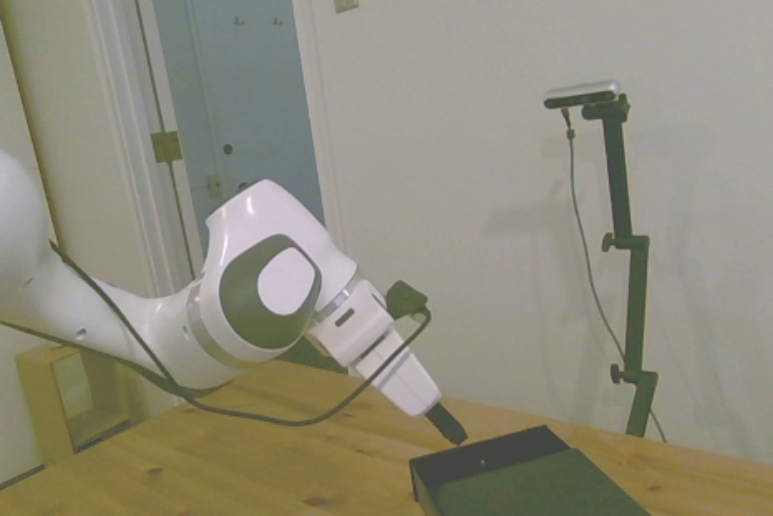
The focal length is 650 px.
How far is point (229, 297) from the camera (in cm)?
51.7
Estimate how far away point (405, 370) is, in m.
0.58
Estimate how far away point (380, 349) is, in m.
0.58
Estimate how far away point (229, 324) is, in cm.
51.6
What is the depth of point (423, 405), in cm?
58.5
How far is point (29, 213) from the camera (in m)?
0.43
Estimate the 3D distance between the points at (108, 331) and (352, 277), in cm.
22.2
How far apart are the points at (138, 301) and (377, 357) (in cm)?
22.2
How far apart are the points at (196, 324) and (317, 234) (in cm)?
14.2
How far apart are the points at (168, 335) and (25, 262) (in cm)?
15.6
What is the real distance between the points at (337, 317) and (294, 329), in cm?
7.5
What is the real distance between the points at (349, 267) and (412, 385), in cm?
12.9
